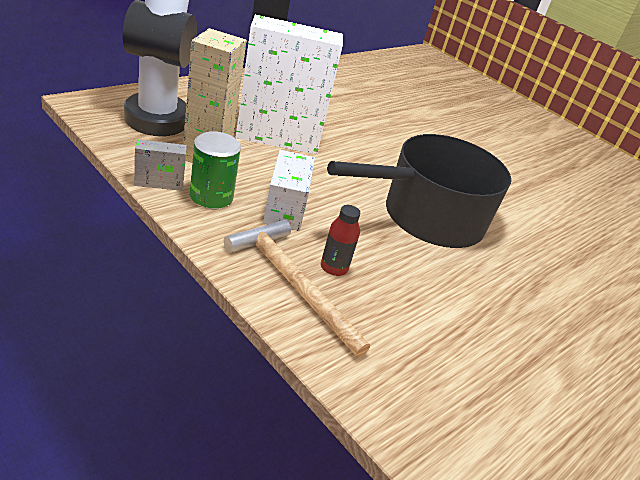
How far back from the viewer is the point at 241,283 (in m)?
0.89

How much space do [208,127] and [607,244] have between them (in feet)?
2.60

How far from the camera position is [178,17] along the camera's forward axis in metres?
1.06

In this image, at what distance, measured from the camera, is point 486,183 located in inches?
45.35

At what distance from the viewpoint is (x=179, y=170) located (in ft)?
3.33

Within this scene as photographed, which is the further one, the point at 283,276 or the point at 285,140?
the point at 285,140

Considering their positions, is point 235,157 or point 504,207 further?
point 504,207

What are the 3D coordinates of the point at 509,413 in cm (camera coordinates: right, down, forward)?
(25.0, 22.9, 80.4)

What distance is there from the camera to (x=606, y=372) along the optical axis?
904mm

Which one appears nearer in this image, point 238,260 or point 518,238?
point 238,260

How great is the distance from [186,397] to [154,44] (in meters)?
0.87

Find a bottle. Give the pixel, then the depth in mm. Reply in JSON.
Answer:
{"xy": [341, 241], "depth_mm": 908}

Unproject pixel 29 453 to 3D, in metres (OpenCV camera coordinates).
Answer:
(-0.634, 0.466, 1.332)

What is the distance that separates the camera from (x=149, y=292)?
1.78 meters

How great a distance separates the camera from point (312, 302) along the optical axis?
2.846 feet

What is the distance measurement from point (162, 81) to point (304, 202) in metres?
0.38

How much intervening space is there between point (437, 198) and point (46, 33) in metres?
2.67

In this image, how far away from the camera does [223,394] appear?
1555 mm
